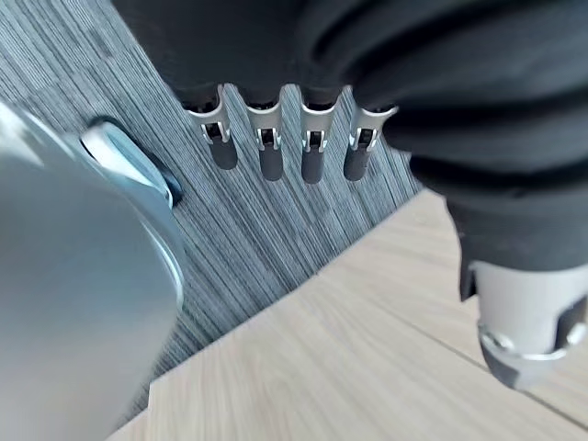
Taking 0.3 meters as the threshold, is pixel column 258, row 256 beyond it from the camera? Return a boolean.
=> true
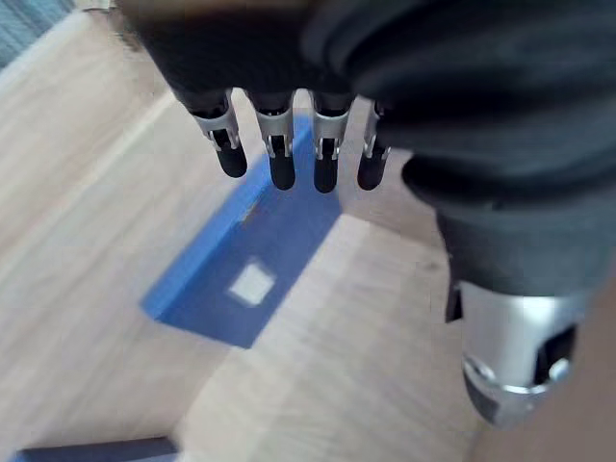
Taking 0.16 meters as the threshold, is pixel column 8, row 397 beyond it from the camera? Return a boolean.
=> true
